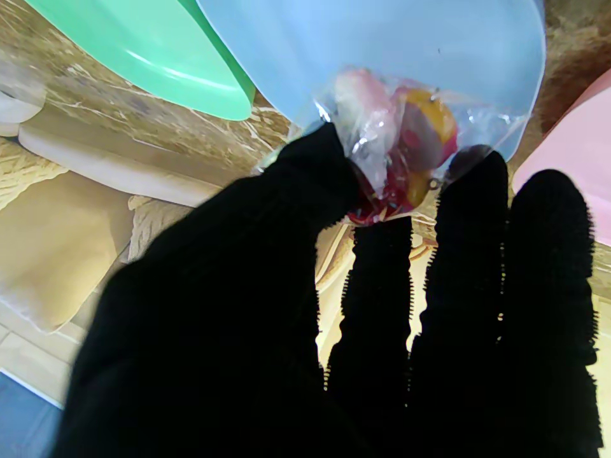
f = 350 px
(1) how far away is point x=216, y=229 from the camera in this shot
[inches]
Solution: approximately 2.8 in
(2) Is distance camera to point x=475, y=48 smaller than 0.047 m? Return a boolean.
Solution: false
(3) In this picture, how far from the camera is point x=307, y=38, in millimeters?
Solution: approximately 145 mm
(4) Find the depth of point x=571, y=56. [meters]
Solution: approximately 0.115 m
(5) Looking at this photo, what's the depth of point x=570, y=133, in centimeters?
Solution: approximately 13.0 cm
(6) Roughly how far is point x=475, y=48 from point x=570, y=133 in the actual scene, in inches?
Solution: approximately 2.3 in
